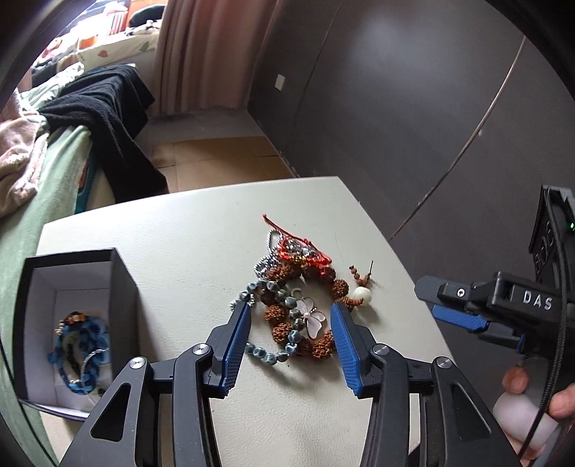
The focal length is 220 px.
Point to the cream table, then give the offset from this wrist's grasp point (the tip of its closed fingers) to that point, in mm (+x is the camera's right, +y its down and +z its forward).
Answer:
[187,252], offset (-95, -33, 60)

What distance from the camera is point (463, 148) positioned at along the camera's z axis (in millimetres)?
365

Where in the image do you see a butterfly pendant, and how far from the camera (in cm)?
(310, 318), 18.5 cm

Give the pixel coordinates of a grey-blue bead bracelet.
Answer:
(267, 355)

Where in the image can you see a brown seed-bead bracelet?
(287, 312)

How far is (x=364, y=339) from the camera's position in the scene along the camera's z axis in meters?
0.08

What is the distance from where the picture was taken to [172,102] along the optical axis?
3.299 ft

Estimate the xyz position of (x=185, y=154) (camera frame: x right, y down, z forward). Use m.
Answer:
(-0.514, -0.474, 0.940)

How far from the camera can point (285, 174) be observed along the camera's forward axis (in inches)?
40.56

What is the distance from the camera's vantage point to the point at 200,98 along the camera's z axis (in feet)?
3.62

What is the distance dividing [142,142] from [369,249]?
4.216 ft

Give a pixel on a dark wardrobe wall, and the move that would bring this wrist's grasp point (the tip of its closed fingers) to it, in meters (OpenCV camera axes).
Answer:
(395, 125), offset (0.308, -0.398, 0.387)

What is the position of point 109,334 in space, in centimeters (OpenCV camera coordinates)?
(-9.9, 4.7, 8.4)

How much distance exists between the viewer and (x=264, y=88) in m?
1.10

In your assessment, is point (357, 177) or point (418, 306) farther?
point (357, 177)

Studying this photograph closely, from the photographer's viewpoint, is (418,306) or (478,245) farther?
(478,245)

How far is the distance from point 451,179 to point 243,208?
0.50 meters

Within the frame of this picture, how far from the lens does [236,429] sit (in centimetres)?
11.8

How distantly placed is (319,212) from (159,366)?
0.24 m

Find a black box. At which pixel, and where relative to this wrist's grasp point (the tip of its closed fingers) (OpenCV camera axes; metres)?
(123, 287), offset (-0.115, -0.009, -0.009)

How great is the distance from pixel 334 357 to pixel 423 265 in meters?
0.51

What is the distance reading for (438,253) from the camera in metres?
0.50

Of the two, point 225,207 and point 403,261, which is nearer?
point 225,207
